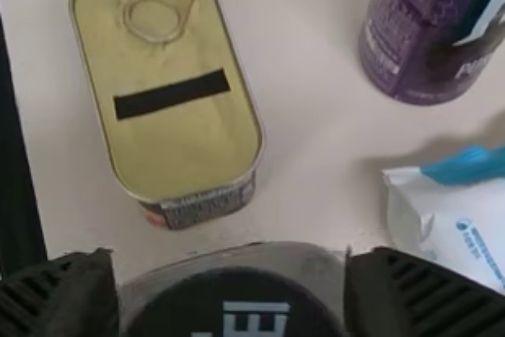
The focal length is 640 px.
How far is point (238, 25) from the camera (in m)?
0.300
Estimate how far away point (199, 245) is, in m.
0.272
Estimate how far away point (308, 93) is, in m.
0.292
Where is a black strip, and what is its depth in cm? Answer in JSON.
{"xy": [207, 85], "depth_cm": 24.0}
